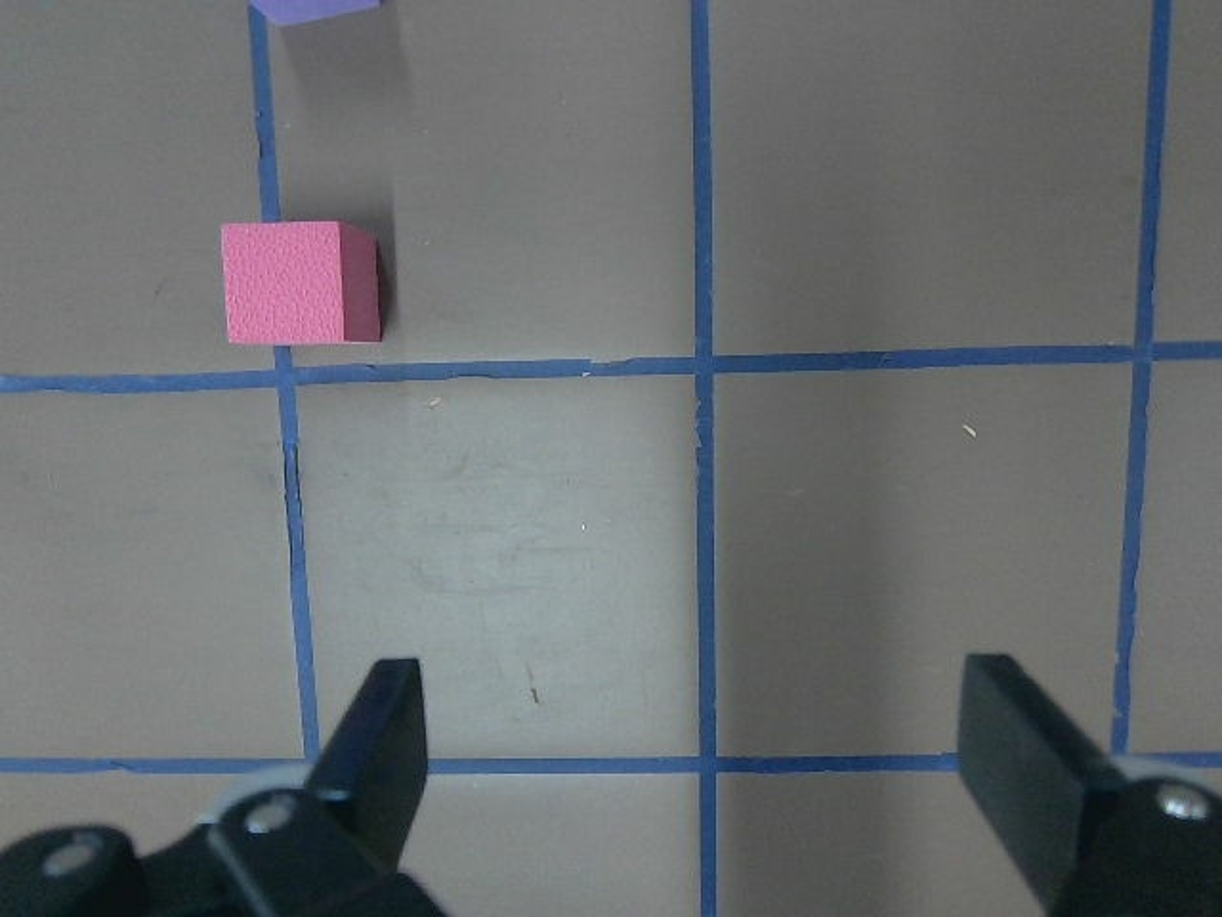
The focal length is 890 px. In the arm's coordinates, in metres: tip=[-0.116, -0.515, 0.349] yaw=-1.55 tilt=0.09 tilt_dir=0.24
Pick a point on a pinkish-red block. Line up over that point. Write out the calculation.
Pinkish-red block: pixel (298, 277)
Where the gripper would land: (673, 450)
Offset right in the picture ≈ -0.186 m
Offset up in the picture ≈ 0.095 m
Picture right, in the arm's axes = (cos(yaw), sin(yaw)) = (cos(-1.55), sin(-1.55)) = (0.021, -1.000)
Picture up, in the arm's axes = (-sin(yaw), cos(yaw)) = (1.000, 0.021)
Move = offset right × picture right + offset up × picture up = -0.186 × (0.021, -1.000) + 0.095 × (1.000, 0.021) = (0.091, 0.188) m
Target = tip + move = (-0.116, -0.515) + (0.091, 0.188) = (-0.025, -0.327) m
Length of the move = √(0.091² + 0.188²) = 0.209 m
Lined up before the move (within 0.02 m)? 0.209 ≥ 0.02, so no
